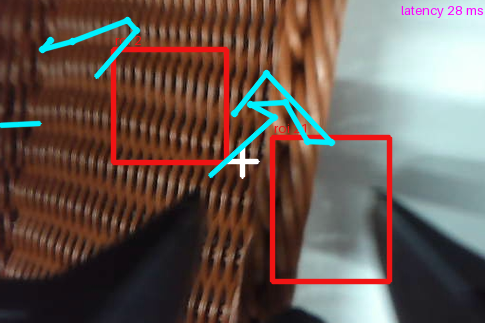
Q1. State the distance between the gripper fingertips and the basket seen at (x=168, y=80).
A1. Close to 9.9 cm.

